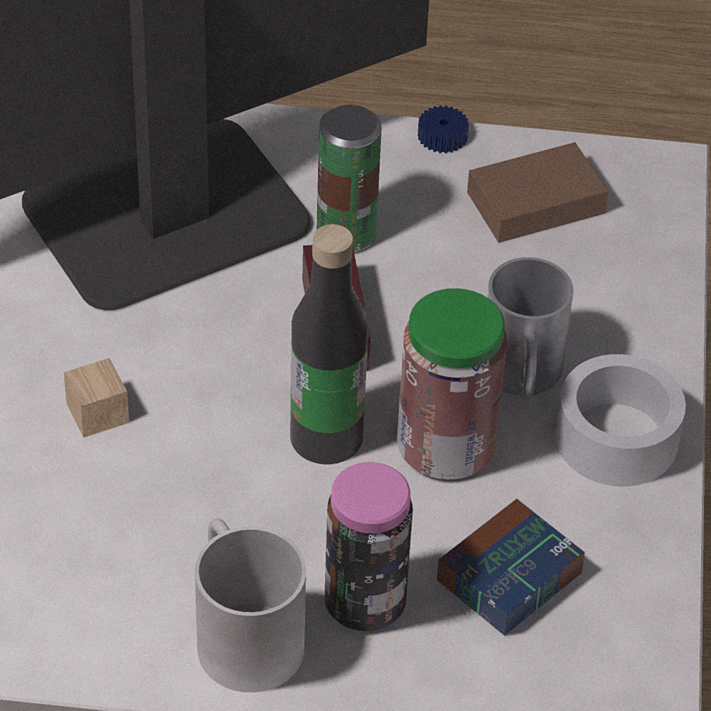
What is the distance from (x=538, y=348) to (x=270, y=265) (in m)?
0.272

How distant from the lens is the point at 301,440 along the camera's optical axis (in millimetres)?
1980

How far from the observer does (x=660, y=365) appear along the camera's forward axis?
2.074 meters

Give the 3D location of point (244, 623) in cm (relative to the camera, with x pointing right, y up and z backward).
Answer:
(-8.0, -19.5, -177.5)

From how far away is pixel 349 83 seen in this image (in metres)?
3.438

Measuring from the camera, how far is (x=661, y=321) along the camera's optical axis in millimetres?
2107

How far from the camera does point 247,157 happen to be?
2.215 m

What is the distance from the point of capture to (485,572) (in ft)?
6.187

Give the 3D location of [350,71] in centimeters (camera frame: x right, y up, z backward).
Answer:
(-0.4, 25.2, -216.8)

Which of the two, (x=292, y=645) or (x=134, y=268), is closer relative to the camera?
(x=292, y=645)

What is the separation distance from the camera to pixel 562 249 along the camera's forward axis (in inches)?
85.14

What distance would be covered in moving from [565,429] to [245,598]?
30.0 centimetres

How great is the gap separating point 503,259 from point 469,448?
0.846 ft

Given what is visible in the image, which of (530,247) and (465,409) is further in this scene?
(530,247)

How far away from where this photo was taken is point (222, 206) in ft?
7.126

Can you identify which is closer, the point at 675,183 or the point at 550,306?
the point at 550,306

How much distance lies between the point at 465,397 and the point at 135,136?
394 millimetres
